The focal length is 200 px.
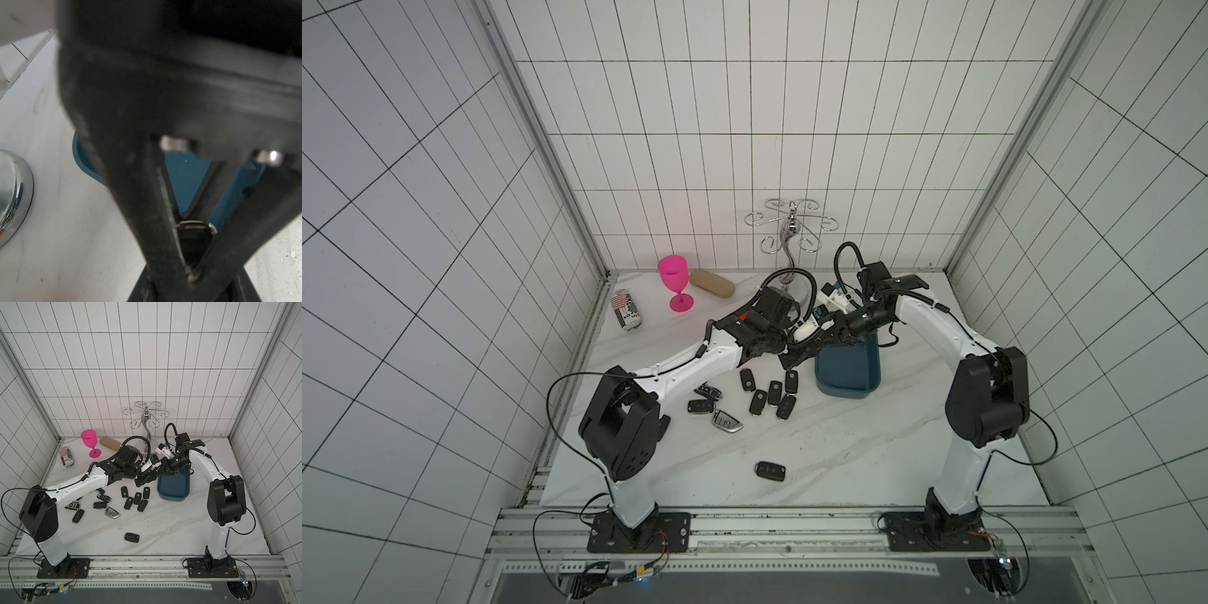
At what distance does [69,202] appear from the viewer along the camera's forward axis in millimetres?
299

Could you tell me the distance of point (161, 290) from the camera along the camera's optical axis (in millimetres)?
65

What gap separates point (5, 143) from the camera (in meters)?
0.358

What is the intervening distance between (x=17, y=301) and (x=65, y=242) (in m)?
0.072

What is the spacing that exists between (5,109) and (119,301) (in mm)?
333

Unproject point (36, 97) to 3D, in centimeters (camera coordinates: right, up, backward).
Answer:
(-18.4, 8.3, -38.4)

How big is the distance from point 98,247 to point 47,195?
0.337 feet

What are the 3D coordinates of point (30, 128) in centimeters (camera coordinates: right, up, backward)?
(-18.2, 3.3, -36.1)

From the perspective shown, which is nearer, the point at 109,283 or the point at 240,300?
the point at 240,300

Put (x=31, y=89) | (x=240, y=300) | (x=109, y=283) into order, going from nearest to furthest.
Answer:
(x=240, y=300) → (x=109, y=283) → (x=31, y=89)

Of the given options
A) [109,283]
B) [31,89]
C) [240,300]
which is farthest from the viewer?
[31,89]

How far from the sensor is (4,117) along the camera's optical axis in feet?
1.246

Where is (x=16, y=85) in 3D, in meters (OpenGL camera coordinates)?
(-0.223, 0.105, -0.403)

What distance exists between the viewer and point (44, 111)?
0.369 metres

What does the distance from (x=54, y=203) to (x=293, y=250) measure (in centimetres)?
31.4

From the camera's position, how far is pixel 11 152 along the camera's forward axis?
33.7 centimetres

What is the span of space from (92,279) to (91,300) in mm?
19

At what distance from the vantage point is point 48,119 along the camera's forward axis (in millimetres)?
361

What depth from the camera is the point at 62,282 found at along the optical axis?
0.855 feet

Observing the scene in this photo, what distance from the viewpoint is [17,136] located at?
36.0 centimetres

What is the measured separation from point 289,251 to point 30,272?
315 millimetres
